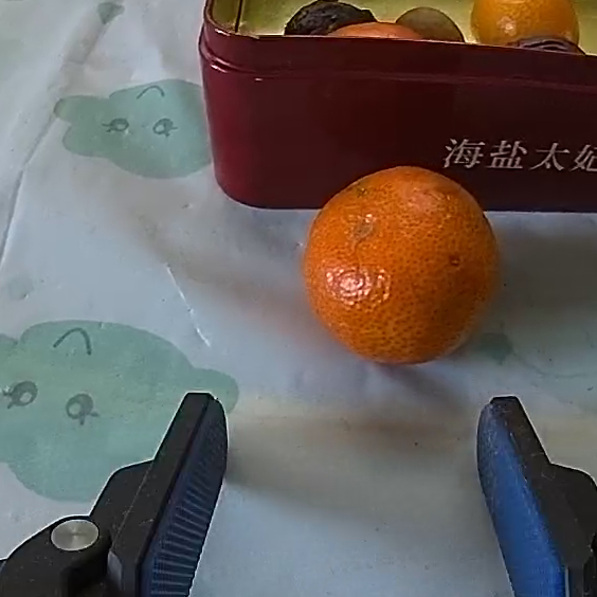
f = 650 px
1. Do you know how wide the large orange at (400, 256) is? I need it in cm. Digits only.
4.0
